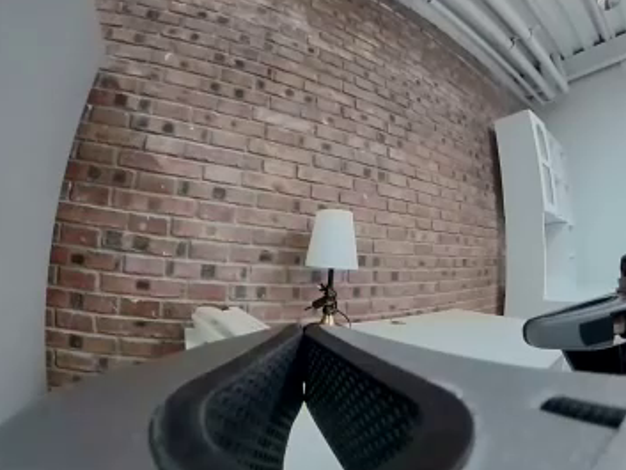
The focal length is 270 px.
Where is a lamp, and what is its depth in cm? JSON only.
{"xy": [334, 226], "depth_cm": 75.8}
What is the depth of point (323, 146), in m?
0.968
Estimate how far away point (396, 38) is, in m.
1.276
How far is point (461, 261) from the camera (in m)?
1.243
